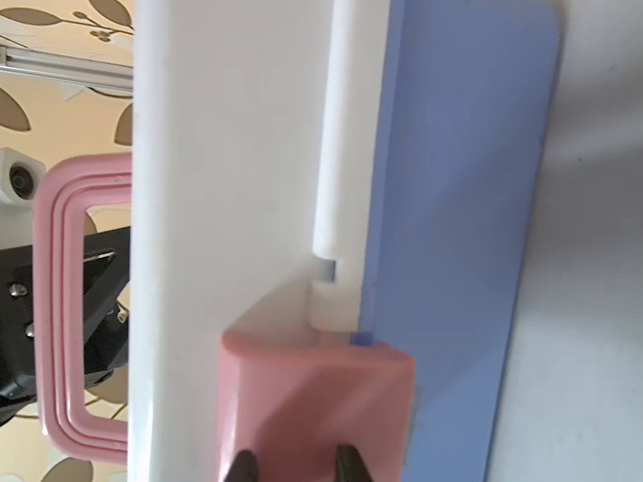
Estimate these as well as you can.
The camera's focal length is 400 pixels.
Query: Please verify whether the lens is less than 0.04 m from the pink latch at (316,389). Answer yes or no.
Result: no
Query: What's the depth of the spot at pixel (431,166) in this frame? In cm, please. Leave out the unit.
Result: 12.1
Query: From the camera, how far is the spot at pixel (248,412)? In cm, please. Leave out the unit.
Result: 8.6
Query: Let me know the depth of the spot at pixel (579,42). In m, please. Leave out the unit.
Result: 0.128
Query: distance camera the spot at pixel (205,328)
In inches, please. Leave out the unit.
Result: 4.1
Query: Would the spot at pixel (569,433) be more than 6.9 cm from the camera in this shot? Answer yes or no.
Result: yes
